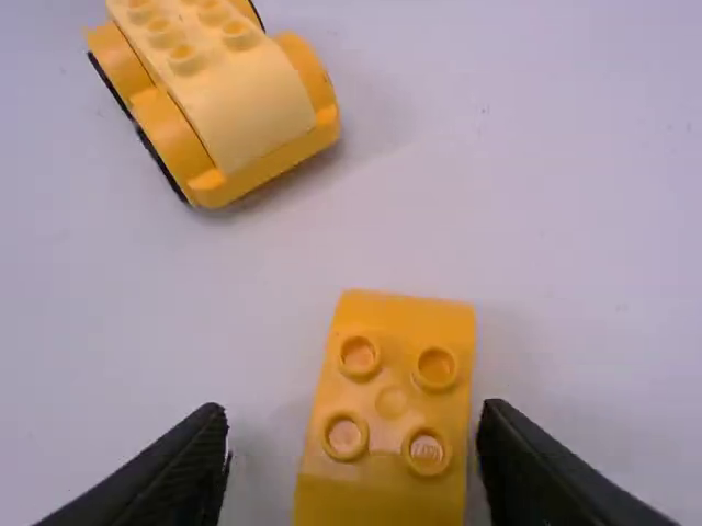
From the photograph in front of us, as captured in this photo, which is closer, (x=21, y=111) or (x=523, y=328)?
(x=523, y=328)

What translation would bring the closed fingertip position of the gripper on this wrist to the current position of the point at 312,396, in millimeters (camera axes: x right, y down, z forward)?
(-11, -1, 17)

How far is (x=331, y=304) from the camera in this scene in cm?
12.5

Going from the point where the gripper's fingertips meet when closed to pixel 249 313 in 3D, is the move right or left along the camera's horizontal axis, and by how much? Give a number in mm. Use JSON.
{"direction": "left", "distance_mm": 31}

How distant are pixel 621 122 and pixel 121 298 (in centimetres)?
17.9

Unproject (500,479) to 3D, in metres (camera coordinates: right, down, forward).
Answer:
(0.029, 0.041, 0.083)

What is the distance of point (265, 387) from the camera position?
0.375ft

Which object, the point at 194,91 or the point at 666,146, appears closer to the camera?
the point at 194,91

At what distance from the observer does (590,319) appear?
0.116m

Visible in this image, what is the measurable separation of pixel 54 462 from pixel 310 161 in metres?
0.116

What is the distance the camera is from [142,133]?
0.424 feet

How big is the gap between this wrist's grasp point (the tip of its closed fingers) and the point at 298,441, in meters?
0.020

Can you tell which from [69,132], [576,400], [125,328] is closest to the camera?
[576,400]

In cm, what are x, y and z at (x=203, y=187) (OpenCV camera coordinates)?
(-4.3, -2.3, 12.3)

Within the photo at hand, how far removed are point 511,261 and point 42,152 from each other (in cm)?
18.0

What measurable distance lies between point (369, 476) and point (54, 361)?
100 millimetres

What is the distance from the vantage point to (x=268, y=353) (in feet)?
0.391

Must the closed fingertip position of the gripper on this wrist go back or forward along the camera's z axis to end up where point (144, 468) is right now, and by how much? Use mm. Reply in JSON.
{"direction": "back", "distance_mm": 31}

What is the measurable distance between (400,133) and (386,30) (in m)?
0.065

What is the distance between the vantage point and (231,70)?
11.9 centimetres

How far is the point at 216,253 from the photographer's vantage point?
0.450 ft

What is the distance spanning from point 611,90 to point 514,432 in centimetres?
14.5

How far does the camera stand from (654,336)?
0.113 meters

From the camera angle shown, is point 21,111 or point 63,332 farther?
point 21,111

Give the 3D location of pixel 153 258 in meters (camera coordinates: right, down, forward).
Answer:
(-0.064, -0.003, 0.138)

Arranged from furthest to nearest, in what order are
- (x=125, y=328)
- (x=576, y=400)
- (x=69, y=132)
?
1. (x=69, y=132)
2. (x=125, y=328)
3. (x=576, y=400)

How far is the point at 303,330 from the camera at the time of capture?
122mm
